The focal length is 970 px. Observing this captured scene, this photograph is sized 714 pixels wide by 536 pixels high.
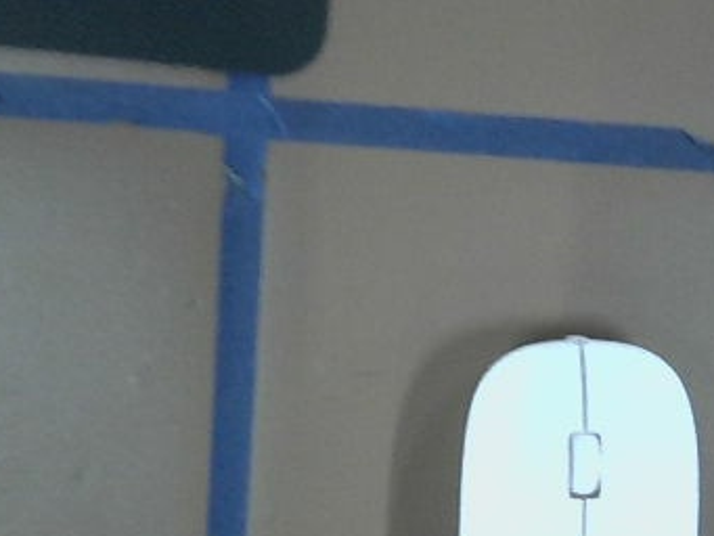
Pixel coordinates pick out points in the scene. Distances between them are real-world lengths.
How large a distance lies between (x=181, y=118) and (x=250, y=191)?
2.2 centimetres

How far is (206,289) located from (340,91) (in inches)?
2.23

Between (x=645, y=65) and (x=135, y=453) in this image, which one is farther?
(x=135, y=453)

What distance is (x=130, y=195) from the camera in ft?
0.757

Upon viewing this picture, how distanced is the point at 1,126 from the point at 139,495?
9.4 cm

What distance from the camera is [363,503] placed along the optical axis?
24.6 cm

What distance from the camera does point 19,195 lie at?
0.758 ft

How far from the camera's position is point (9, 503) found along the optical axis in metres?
0.247

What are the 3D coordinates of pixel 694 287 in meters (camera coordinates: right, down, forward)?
(0.083, 0.005, 0.233)

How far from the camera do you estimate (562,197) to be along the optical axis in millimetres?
229

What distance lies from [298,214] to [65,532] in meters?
0.100

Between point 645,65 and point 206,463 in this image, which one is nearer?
point 645,65

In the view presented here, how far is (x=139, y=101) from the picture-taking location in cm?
22.6

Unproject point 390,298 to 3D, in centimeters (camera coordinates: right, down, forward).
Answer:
(0.8, 0.7, 23.5)

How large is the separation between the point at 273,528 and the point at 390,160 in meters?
0.098

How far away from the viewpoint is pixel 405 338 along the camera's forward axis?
23.7 cm

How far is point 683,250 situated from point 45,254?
0.496 ft

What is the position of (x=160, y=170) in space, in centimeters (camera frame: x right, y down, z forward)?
(-4.5, -2.2, 22.9)

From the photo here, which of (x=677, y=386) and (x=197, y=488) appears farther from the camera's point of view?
(x=197, y=488)

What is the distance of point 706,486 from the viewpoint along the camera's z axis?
0.243 meters

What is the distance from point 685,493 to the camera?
22.4 cm
